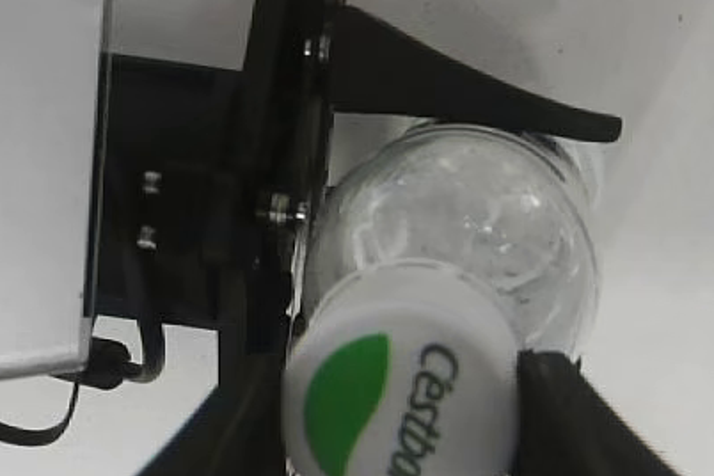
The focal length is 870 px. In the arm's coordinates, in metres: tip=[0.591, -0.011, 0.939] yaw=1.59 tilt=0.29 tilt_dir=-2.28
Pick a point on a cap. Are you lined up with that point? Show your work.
Cap: at (402, 420)
Going straight down, the gripper lands at: (402, 419)
Error right in the picture ≈ 0.002 m
Error up in the picture ≈ 0.005 m
Picture right, in the arm's axes = (cos(yaw), sin(yaw)) = (cos(1.59), sin(1.59)) = (-0.019, 1.000)
Picture up, in the arm's axes = (-sin(yaw), cos(yaw)) = (-1.000, -0.019)
Move = error right · picture right + error up · picture up = 0.002 · (-0.019, 1.000) + 0.005 · (-1.000, -0.019) = (-0.005, 0.002) m
Target = tip + move = (0.591, -0.011) + (-0.005, 0.002) = (0.586, -0.009) m
Length of the move = √((-0.005)² + 0.002²) = 0.005 m
Lined up (within 0.02 m)? 0.005 < 0.02, so yes
